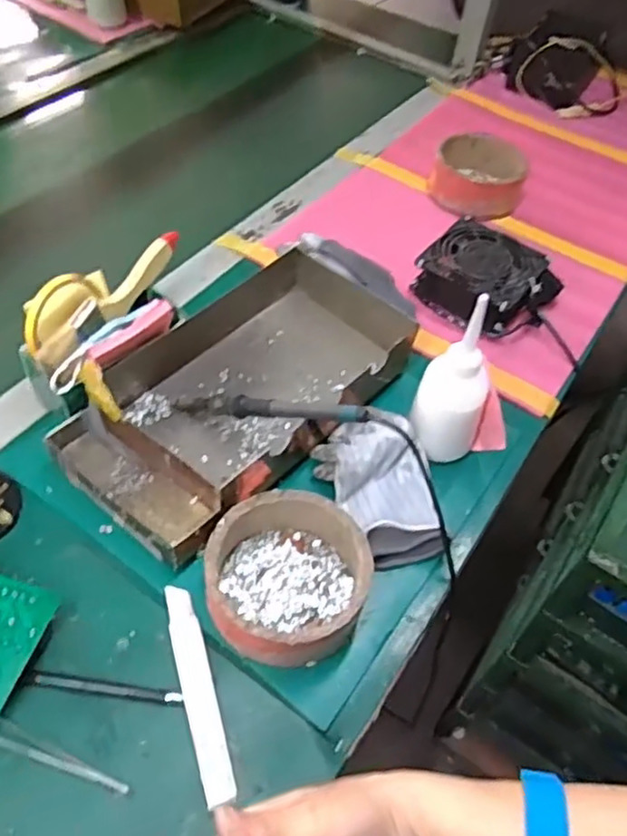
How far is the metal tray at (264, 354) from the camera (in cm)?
63.2
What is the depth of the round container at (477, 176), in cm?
90.5
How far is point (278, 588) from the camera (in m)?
0.497
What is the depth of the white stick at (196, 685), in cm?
49.0
